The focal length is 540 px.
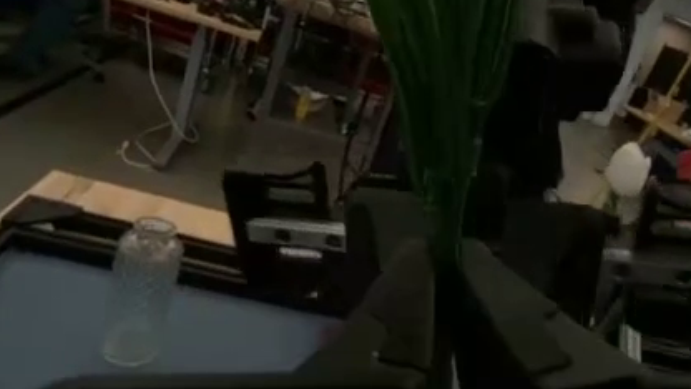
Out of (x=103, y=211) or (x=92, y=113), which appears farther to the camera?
(x=92, y=113)

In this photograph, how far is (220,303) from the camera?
24.52 inches

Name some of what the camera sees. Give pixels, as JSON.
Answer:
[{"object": "clear glass vase", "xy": [142, 290]}, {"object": "green stem", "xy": [444, 211]}]

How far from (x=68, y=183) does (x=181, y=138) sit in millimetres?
2293

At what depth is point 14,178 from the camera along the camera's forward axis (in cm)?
228.0

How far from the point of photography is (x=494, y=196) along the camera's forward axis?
0.581 feet

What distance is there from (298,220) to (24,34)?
3534mm

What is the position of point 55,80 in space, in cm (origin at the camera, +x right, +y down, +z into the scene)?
(-167.1, -66.4, 326.9)

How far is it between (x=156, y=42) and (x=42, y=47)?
2.307ft

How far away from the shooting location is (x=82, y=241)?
2.054ft

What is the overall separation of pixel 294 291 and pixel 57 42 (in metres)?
3.55

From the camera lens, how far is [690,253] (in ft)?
0.57

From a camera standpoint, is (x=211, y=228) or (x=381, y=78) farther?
(x=381, y=78)

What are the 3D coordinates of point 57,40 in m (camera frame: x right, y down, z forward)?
(-1.648, -0.888, 3.232)

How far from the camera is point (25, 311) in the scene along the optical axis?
536 mm

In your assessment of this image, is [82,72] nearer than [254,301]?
No

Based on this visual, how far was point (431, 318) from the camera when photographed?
2.84 inches

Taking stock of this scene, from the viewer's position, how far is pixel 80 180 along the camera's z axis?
2.532 ft
